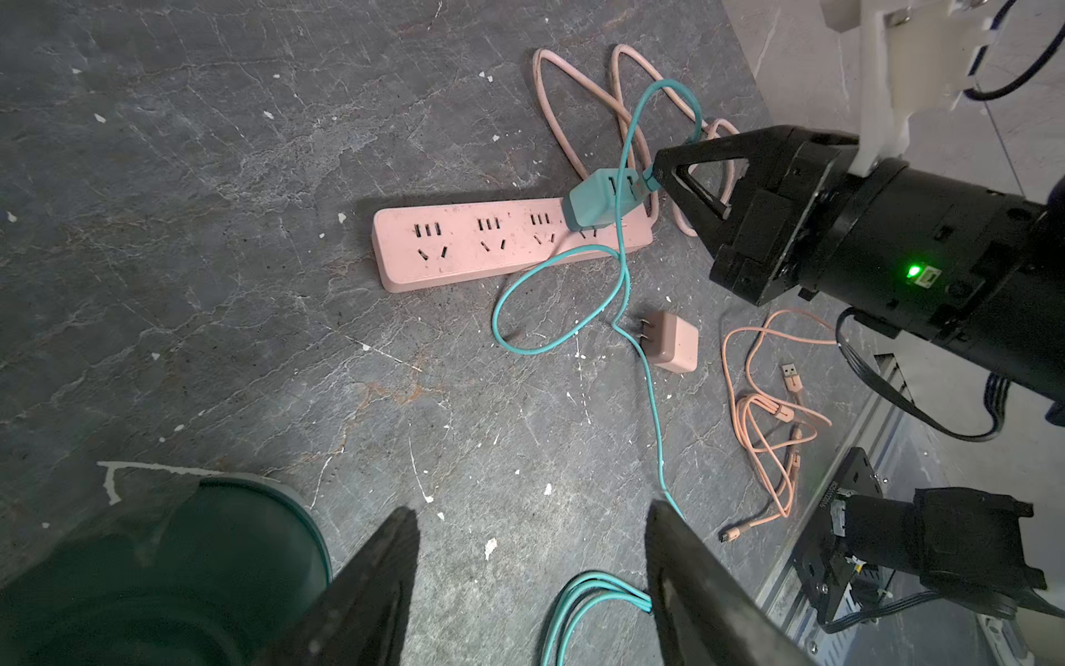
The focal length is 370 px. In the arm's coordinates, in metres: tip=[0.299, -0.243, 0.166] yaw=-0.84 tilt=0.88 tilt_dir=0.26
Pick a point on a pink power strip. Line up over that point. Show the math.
Pink power strip: at (438, 246)
Where the gripper would land: (410, 477)
Gap right in the picture ≈ -0.001 m
Gap up in the picture ≈ 0.128 m
Picture right, in the arm's axes = (cos(yaw), sin(yaw)) = (cos(-0.84), sin(-0.84)) = (0.667, -0.745)
Picture up, in the arm's axes = (-sin(yaw), cos(yaw)) = (0.745, 0.667)
Move = gap right * picture right + gap up * picture up = -0.001 * (0.667, -0.745) + 0.128 * (0.745, 0.667) = (0.095, 0.086) m
Target = tip + move = (0.299, -0.243) + (0.095, 0.086) = (0.394, -0.157) m
Distance to move = sqrt(0.095^2 + 0.086^2) = 0.128 m
Lined up already (within 0.02 m)? 0.128 >= 0.02, so no
